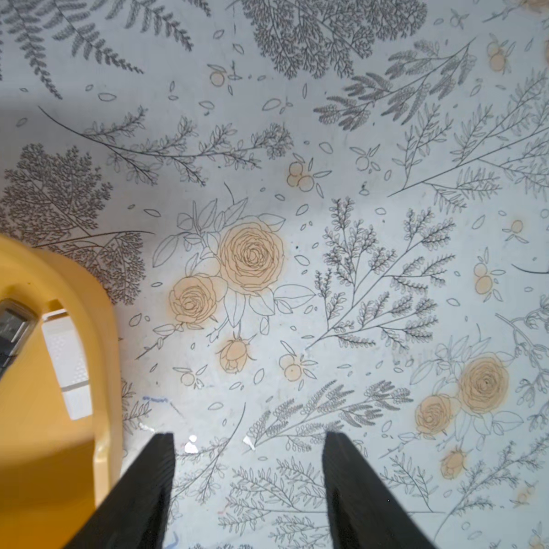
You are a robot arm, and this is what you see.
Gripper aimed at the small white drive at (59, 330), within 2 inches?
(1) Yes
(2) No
(2) No
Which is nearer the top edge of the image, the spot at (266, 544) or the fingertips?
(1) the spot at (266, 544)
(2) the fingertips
(2) the fingertips
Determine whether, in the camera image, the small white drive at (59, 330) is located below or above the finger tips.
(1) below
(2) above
(2) above
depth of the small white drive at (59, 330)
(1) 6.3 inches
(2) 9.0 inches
(1) 6.3 inches
